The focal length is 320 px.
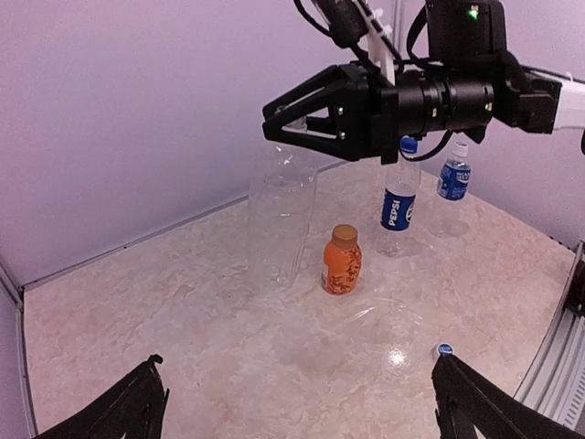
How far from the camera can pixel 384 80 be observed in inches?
8.62

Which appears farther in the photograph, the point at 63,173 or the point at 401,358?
the point at 63,173

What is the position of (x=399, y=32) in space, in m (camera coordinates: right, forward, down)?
(0.341, 0.878, -0.601)

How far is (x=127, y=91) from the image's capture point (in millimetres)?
536

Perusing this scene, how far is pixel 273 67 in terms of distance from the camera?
2.330 feet

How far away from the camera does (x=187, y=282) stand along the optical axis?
1.852ft

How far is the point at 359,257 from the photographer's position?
1.678 feet

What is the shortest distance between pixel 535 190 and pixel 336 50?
0.679m

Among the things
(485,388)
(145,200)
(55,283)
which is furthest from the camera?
(145,200)

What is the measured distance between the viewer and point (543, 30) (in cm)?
53.5

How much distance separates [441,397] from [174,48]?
2.210 ft

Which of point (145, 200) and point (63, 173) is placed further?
point (145, 200)

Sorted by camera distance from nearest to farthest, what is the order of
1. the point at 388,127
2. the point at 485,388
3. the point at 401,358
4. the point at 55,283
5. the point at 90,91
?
the point at 485,388 < the point at 388,127 < the point at 401,358 < the point at 90,91 < the point at 55,283

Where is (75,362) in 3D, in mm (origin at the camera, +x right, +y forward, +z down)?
(-352, 403, 230)

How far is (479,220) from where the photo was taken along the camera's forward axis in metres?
0.724

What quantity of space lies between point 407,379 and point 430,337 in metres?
0.088

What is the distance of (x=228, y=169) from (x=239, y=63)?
25.7cm

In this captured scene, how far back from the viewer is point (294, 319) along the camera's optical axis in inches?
19.73

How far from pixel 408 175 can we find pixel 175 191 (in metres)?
0.503

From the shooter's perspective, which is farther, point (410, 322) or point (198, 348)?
point (410, 322)

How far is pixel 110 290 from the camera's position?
537 millimetres

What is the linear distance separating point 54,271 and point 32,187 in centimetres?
20.8

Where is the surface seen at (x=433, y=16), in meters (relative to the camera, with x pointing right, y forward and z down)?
(0.119, 0.218, -0.173)
